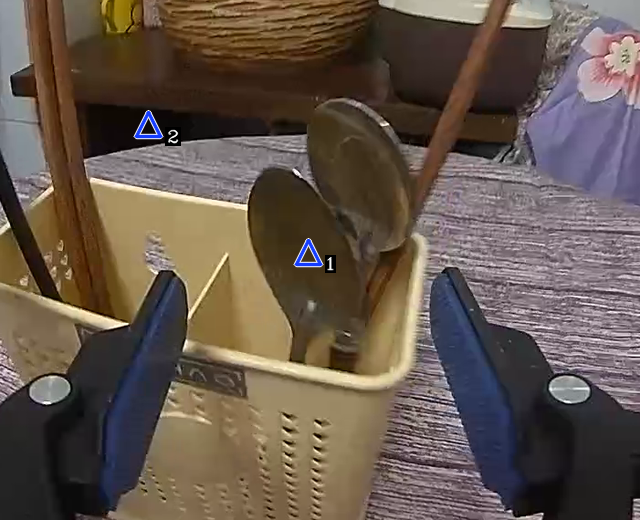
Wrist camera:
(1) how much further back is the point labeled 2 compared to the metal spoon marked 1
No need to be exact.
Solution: 86 cm
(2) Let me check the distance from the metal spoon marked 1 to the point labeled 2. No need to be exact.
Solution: 95 cm
